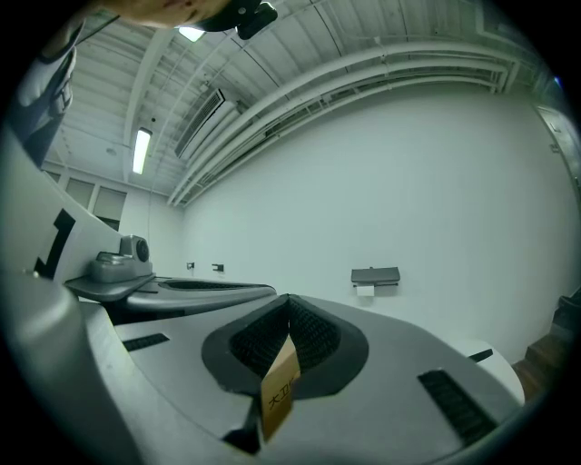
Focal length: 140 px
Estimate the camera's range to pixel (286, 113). 1.18 m
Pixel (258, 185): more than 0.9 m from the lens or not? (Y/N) Y
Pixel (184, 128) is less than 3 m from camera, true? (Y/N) Y
